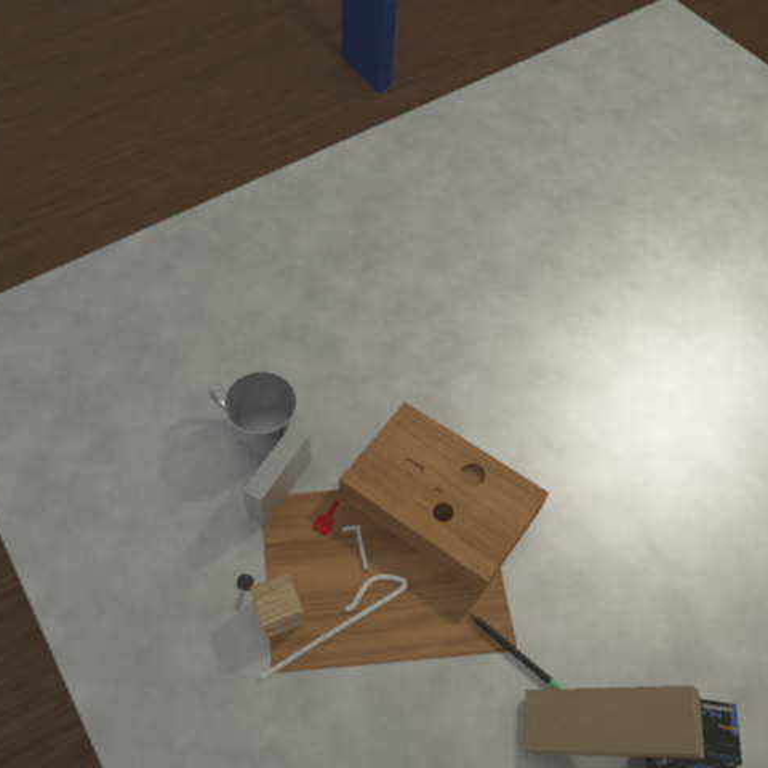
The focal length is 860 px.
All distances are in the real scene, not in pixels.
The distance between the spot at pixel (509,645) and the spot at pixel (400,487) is 0.23 meters.
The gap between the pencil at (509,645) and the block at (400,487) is 0.03 meters.
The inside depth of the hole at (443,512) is 0.03 meters.
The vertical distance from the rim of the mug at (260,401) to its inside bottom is 0.08 meters.
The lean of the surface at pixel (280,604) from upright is 90 deg.
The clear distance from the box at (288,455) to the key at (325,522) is 0.05 meters.
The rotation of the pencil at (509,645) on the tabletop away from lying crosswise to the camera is 40 deg.
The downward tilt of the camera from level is 58 deg.
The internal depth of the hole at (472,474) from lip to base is 0.01 meters.
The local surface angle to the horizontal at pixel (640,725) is 39 deg.
